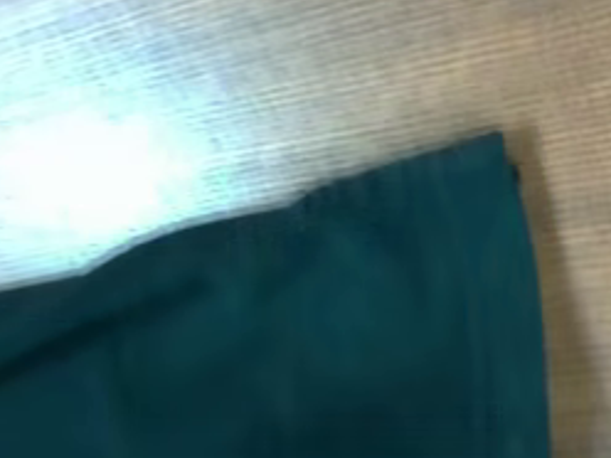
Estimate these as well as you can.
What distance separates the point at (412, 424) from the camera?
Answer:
The point at (412, 424) appears at a camera distance of 20.1 centimetres.
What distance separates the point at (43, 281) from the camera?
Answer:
The point at (43, 281) appears at a camera distance of 24.5 centimetres.
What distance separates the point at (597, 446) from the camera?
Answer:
The point at (597, 446) appears at a camera distance of 18.4 centimetres.
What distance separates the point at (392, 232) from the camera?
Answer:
The point at (392, 232) appears at a camera distance of 19.8 centimetres.
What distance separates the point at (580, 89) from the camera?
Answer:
The point at (580, 89) appears at a camera distance of 17.8 centimetres.
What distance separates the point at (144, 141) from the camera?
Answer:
The point at (144, 141) appears at a camera distance of 22.6 centimetres.
